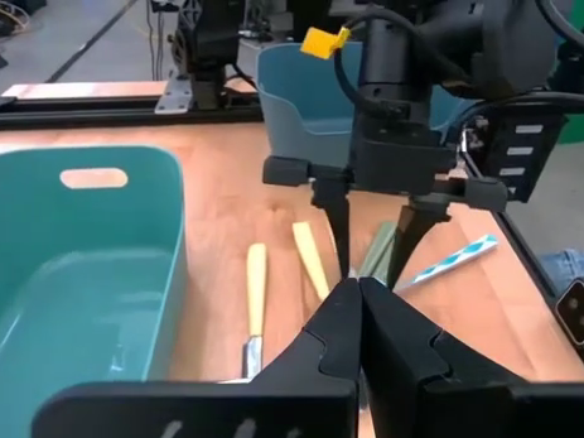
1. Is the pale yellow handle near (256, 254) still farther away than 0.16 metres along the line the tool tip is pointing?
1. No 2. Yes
2
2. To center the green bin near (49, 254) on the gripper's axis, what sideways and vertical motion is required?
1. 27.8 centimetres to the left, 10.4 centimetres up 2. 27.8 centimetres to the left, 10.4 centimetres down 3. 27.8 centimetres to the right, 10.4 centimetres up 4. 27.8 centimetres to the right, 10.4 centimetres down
2
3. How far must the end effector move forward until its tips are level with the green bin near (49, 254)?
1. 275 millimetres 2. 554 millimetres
1
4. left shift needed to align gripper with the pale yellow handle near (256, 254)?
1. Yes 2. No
1
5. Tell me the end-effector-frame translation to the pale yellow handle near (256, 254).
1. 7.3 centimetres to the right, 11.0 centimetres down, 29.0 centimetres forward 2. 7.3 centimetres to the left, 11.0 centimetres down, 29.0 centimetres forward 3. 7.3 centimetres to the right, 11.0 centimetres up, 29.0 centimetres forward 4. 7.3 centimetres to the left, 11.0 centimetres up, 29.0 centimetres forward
2
